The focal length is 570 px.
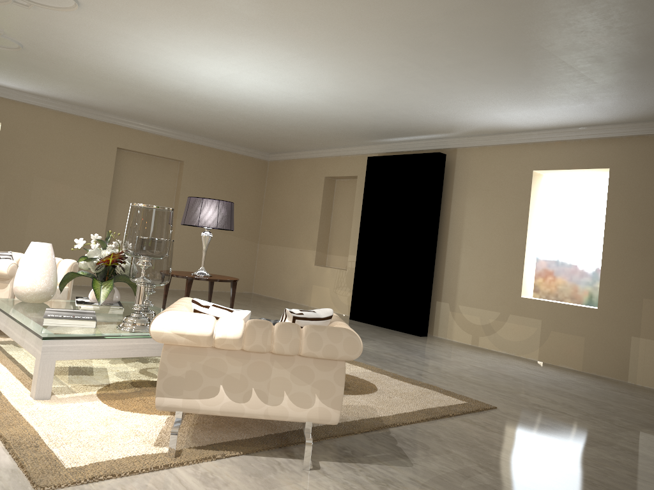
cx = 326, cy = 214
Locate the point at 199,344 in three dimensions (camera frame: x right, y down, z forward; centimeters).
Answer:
(-50, 51, 223)

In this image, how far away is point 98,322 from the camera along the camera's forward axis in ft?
15.1

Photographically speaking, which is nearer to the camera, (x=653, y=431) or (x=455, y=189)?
(x=653, y=431)

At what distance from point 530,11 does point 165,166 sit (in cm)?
639

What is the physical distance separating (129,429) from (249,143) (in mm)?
6714

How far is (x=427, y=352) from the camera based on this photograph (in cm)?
541

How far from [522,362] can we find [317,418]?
12.4 ft

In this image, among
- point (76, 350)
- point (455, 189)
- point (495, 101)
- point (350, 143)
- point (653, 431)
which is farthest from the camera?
point (350, 143)

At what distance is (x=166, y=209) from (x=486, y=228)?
417cm

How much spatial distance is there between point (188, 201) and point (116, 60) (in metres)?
1.50

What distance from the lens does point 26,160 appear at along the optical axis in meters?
7.13

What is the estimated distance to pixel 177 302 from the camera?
2.55 metres

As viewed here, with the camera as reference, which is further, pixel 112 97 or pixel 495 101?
pixel 112 97

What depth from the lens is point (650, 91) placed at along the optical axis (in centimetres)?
436

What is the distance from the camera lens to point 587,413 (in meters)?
3.69

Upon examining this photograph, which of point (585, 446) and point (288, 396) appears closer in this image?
point (288, 396)

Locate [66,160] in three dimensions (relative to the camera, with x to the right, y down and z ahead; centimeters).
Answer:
(-343, -71, 744)

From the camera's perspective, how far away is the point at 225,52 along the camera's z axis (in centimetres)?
463

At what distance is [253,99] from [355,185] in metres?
2.68

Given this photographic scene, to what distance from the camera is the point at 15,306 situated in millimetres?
4880

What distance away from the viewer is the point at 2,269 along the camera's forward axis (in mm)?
3749

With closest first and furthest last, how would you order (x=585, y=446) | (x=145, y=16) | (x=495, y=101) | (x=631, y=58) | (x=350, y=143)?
(x=585, y=446), (x=631, y=58), (x=145, y=16), (x=495, y=101), (x=350, y=143)

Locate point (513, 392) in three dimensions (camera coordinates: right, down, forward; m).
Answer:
(1.34, 1.28, 4.09)
